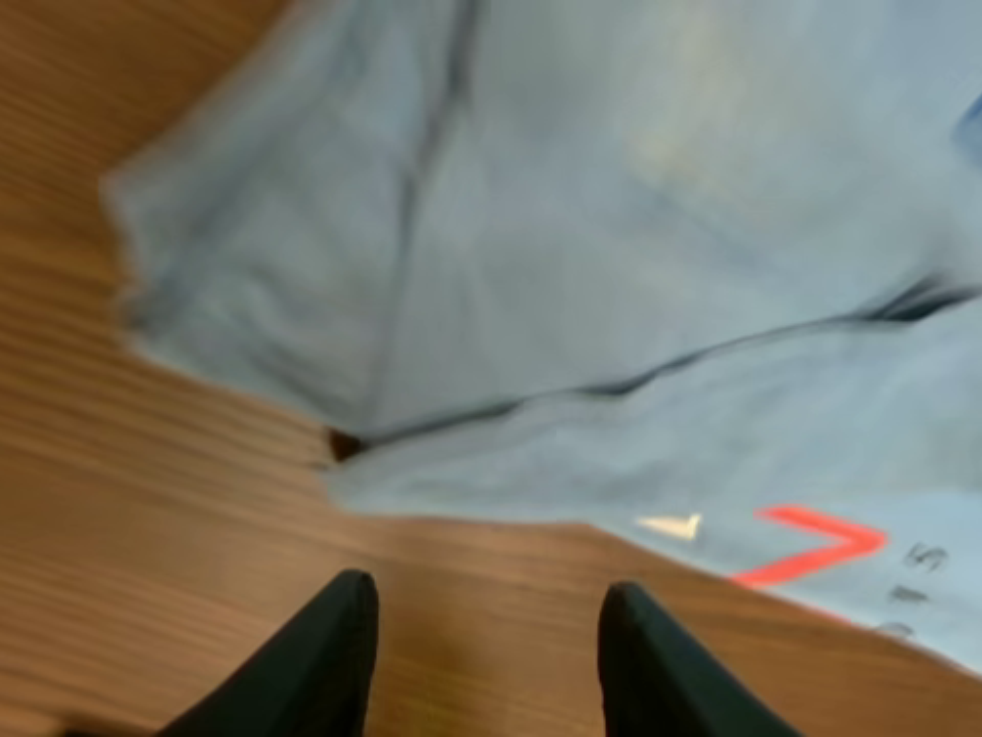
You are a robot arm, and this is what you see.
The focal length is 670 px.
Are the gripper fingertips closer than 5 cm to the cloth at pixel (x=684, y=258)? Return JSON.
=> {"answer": false}
